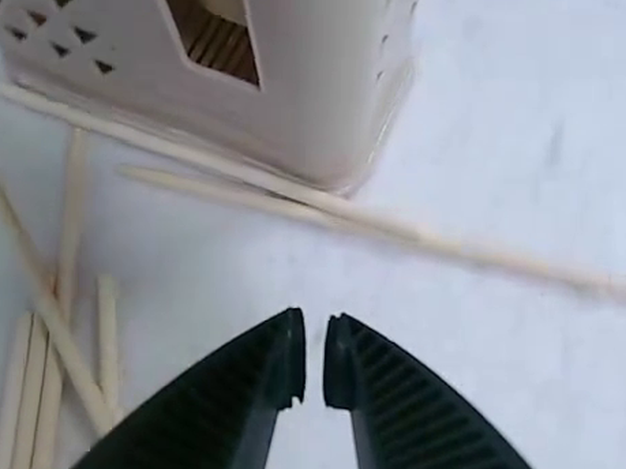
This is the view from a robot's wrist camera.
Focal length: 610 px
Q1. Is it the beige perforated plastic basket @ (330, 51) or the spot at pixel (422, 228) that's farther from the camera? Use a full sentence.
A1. Of the beige perforated plastic basket @ (330, 51) and the spot at pixel (422, 228), the more remote from the camera is the spot at pixel (422, 228).

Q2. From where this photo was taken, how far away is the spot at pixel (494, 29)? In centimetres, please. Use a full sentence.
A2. The scene depth at the spot at pixel (494, 29) is 24.1 cm.

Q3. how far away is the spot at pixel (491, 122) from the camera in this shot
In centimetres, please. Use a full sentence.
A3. The camera is separated from the spot at pixel (491, 122) by 22.6 cm.

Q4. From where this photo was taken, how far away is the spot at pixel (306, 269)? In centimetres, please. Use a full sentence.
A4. In this image, the depth of the spot at pixel (306, 269) is roughly 20.6 cm.

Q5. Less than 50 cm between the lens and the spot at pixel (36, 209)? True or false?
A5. True.

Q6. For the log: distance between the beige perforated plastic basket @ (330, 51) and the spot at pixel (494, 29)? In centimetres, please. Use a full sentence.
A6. Going straight from the beige perforated plastic basket @ (330, 51) to the spot at pixel (494, 29) covers 12.8 cm.

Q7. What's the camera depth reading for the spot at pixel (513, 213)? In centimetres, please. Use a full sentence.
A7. Along the camera's viewing axis, the spot at pixel (513, 213) is 21.2 cm out.

